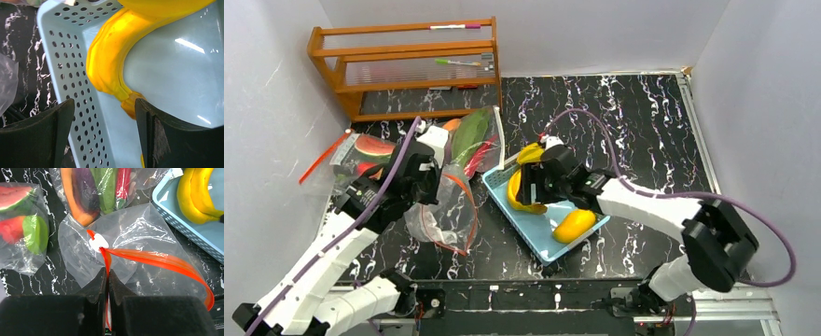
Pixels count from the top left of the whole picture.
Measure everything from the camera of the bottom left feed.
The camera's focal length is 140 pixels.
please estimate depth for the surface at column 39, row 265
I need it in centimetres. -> Somewhere near 34.8 cm.
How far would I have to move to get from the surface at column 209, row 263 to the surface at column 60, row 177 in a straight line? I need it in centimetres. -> That's roughly 40.6 cm.
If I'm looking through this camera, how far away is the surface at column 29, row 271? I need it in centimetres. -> Estimated at 32.3 cm.
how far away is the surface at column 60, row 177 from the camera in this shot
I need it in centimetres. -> About 31.6 cm from the camera.
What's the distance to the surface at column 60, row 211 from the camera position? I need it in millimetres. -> Roughly 362 mm from the viewpoint.
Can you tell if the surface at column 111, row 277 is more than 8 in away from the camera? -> No
